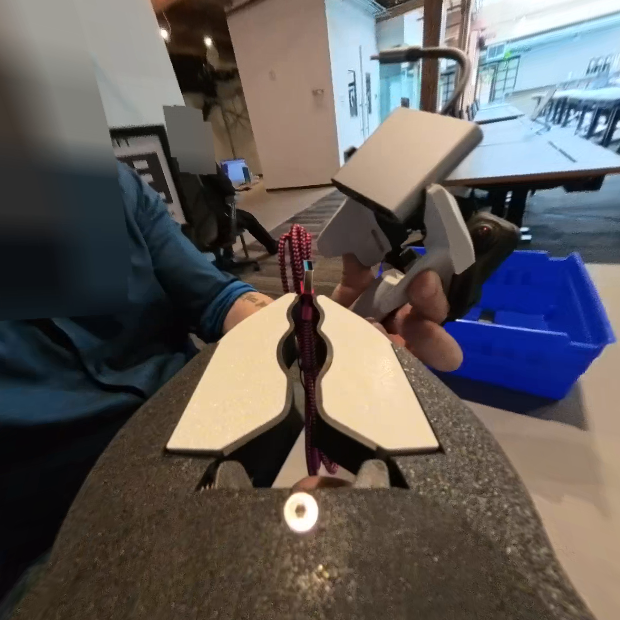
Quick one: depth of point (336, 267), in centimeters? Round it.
261 centimeters
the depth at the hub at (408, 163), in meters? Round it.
0.14 meters
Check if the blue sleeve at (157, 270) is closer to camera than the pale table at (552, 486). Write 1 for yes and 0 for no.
0
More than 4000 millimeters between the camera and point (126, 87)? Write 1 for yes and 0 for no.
0
